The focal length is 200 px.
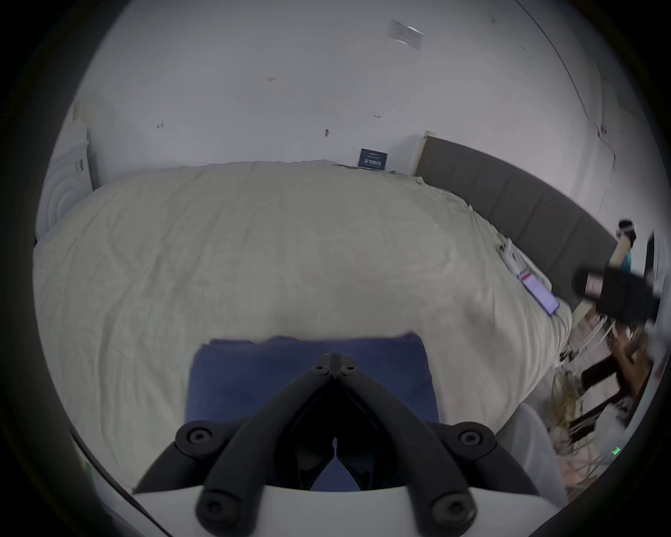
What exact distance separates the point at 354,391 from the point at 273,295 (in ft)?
0.680

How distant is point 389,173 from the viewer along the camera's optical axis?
3.327ft

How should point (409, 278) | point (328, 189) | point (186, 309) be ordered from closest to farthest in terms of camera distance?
1. point (186, 309)
2. point (409, 278)
3. point (328, 189)

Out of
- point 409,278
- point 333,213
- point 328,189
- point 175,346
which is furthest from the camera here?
point 328,189

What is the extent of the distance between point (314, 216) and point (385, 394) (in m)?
0.409

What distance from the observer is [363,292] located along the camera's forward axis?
0.957 feet

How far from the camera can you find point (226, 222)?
36.2 cm

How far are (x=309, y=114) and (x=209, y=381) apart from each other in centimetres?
116.1

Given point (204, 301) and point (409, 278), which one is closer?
point (204, 301)

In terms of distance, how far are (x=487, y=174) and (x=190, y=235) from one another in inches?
39.42

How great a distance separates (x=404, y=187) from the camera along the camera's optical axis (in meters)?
0.777

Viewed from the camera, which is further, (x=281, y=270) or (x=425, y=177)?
(x=425, y=177)

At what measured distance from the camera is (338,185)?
64.0 centimetres

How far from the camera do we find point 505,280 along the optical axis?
386 millimetres

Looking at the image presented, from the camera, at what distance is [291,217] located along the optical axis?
41.7 cm

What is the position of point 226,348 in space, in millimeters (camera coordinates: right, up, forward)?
(-113, -82, 174)

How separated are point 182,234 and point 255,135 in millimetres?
845

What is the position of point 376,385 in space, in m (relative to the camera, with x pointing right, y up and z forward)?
(0.017, -0.050, 0.075)

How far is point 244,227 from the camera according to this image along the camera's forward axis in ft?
1.183

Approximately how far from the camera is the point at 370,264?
346mm

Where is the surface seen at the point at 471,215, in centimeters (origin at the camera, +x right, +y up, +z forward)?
(53.1, 21.2, 64.2)

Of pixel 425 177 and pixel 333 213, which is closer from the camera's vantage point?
pixel 333 213

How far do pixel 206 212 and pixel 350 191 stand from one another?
0.426 meters
